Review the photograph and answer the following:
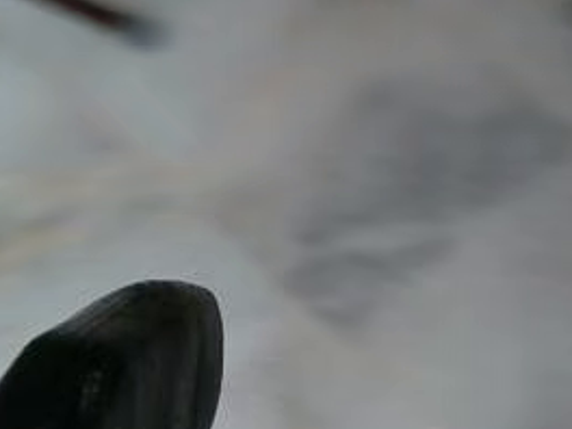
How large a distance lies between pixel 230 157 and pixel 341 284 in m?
0.15

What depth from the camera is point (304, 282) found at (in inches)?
29.60

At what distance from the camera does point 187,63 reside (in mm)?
818

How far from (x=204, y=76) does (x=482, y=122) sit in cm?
25.2

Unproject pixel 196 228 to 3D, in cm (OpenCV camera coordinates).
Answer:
(-7.6, 1.3, 78.7)

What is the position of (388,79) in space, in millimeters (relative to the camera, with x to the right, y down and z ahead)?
(92, -119, 773)

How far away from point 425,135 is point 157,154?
0.24 meters

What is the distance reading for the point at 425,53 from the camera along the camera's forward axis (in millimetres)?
769

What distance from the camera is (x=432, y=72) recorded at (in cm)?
76.5

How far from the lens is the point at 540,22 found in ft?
2.47

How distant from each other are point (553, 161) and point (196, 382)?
2.230 ft

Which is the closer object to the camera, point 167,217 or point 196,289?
point 196,289

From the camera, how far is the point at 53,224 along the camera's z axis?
2.692 feet

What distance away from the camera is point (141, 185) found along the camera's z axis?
807mm

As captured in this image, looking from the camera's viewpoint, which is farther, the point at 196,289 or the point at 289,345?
the point at 289,345

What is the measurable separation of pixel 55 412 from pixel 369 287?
2.217 feet

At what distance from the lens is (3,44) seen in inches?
34.09

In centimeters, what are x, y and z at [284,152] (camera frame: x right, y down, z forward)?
(0.1, -5.4, 78.2)

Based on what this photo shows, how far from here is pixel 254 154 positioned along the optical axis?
78.8 cm

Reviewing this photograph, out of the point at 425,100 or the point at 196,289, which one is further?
the point at 425,100

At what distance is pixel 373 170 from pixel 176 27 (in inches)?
8.93
